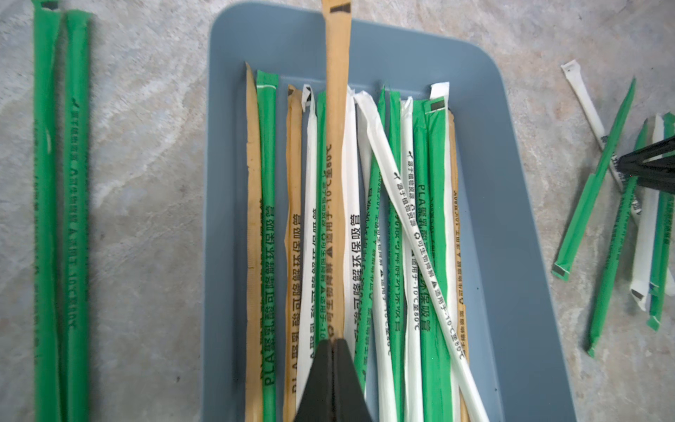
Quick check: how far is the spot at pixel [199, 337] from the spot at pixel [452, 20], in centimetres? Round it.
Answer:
32 centimetres
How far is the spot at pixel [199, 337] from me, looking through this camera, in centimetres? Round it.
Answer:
13 centimetres
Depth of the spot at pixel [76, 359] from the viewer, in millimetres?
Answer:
110 millimetres
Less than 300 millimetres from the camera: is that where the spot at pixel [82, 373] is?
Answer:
Yes
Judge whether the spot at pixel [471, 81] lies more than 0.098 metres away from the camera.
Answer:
Yes
